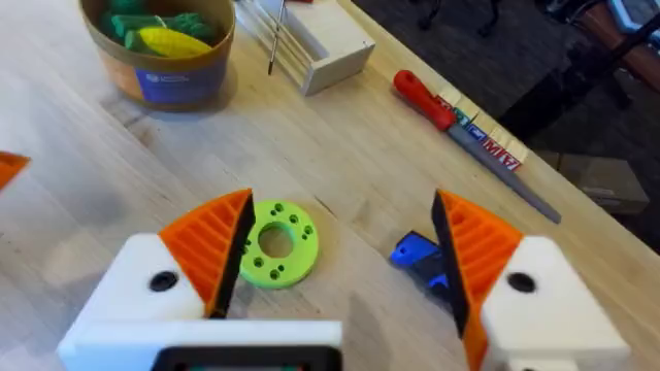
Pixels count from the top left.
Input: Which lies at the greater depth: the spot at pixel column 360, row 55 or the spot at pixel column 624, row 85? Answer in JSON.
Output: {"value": "spot at pixel column 624, row 85"}
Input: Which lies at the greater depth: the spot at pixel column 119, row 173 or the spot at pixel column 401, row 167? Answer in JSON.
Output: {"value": "spot at pixel column 401, row 167"}
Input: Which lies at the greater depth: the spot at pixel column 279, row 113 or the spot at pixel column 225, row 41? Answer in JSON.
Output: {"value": "spot at pixel column 279, row 113"}
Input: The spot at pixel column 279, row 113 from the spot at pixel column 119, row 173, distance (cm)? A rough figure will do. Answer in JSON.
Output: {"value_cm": 19}
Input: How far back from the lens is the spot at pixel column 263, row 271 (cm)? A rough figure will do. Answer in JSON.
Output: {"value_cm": 35}
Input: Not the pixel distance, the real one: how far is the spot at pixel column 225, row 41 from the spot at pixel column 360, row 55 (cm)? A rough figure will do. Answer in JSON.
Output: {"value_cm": 20}
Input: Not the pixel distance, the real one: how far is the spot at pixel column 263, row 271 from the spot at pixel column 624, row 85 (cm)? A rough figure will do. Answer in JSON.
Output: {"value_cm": 303}
